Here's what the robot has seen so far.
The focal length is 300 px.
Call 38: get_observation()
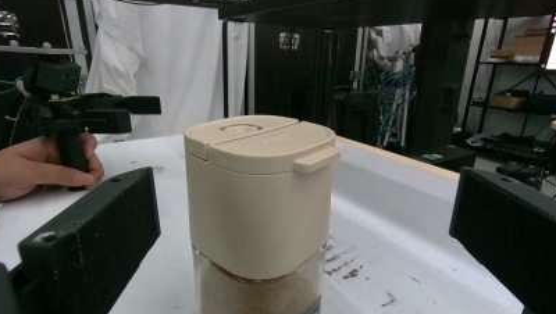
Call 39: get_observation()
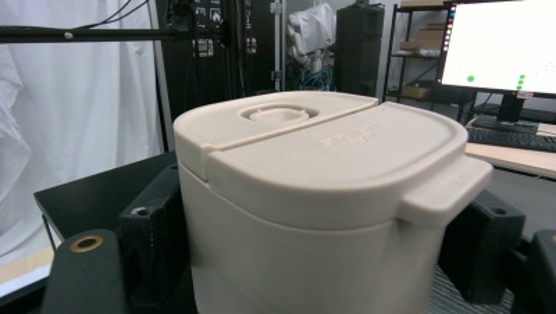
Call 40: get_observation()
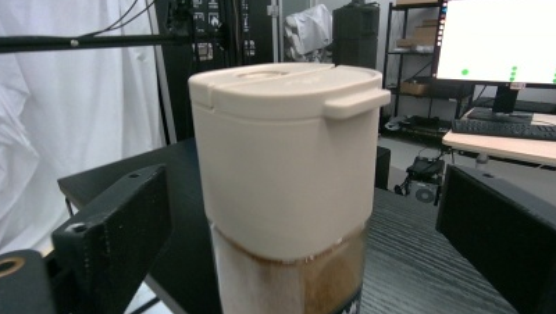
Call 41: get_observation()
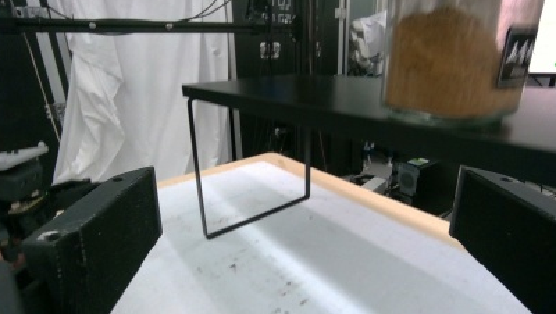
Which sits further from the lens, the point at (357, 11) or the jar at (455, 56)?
The point at (357, 11)
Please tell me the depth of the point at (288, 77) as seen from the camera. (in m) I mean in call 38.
About 2.1m
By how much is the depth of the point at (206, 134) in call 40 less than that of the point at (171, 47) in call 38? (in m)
1.6m
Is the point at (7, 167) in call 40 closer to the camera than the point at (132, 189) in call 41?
No
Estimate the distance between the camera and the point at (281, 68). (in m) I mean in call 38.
About 2.1m
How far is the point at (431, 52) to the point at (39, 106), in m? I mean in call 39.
About 2.7m
